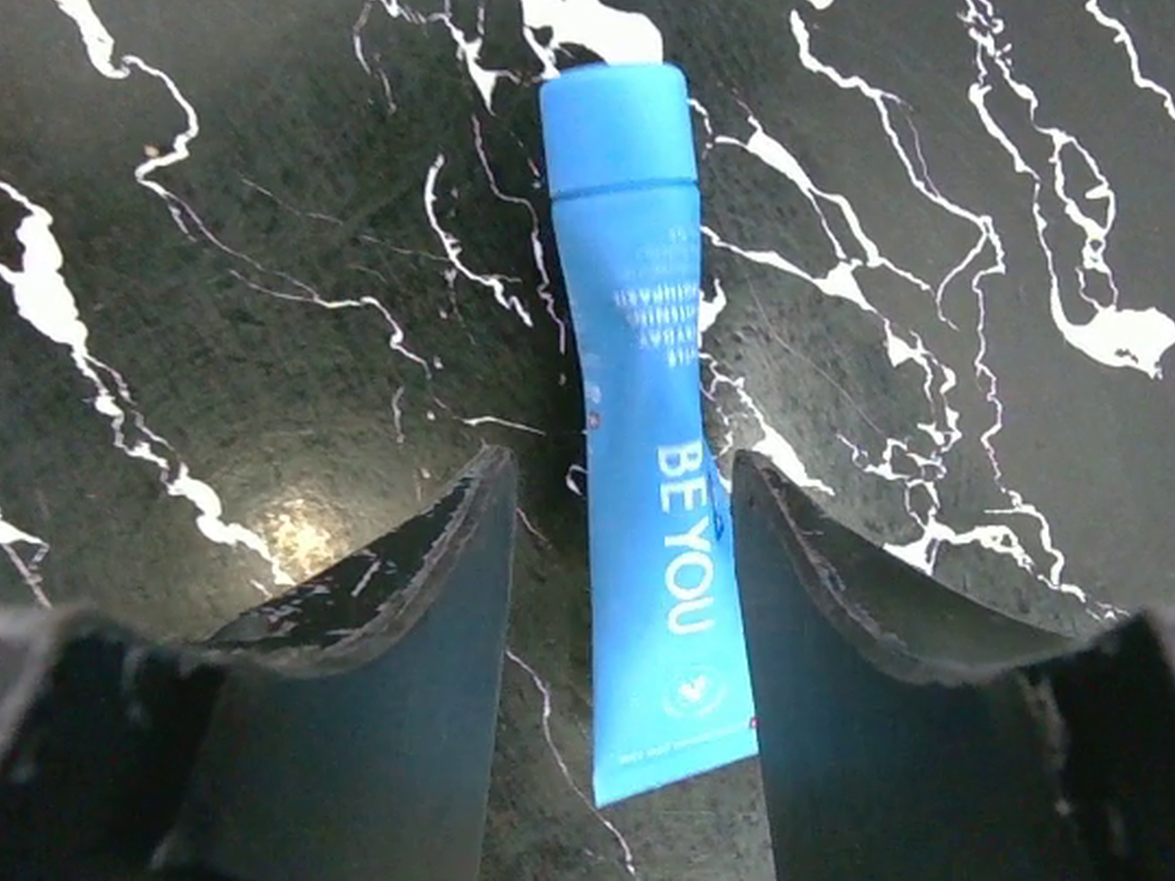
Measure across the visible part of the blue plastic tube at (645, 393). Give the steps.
Actual size ≈ 14.3 cm
Edges: (621, 66), (675, 779)
Size in the image = sqrt((675 - 621)^2 + (779 - 66)^2) = 715 px
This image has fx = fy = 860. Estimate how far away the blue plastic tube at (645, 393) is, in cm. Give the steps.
Depth = focal length * actual size / size in the image = 860 * 14.3 / 715 = 17.2 cm
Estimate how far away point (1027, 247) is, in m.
0.195
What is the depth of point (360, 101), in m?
0.179
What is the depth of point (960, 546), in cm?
20.1
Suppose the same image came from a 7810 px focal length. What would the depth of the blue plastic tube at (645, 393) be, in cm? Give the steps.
Depth = focal length * actual size / size in the image = 7810 * 14.3 / 715 = 156.2 cm
